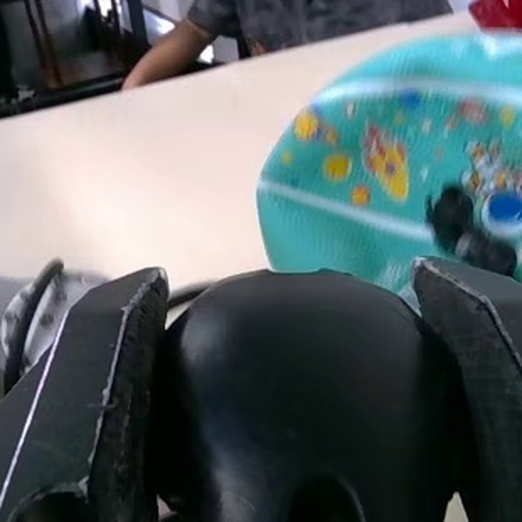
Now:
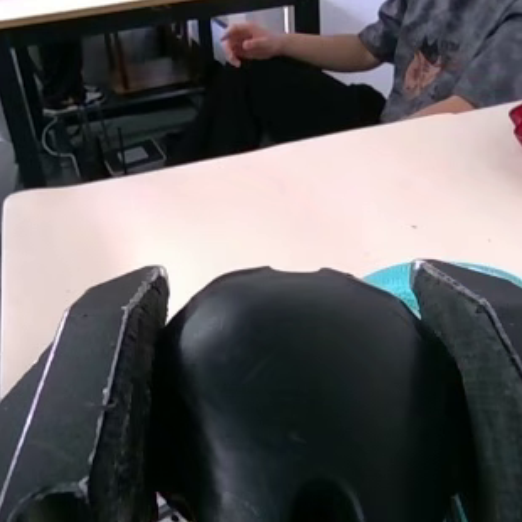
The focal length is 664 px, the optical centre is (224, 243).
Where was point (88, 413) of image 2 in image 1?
on the gripper
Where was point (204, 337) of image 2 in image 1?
on the gripper
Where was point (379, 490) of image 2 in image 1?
on the gripper
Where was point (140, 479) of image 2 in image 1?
on the gripper
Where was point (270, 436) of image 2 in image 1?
on the gripper
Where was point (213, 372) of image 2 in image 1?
on the gripper
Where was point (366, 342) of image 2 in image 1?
on the gripper
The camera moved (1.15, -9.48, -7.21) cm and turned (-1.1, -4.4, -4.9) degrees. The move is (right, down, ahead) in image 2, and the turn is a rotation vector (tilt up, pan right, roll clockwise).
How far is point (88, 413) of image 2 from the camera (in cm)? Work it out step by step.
In image 1: it moves with the camera, so can't triangulate
Estimated depth ≈ 6.3 cm
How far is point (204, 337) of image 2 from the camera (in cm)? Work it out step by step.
In image 1: it moves with the camera, so can't triangulate
Estimated depth ≈ 7.9 cm
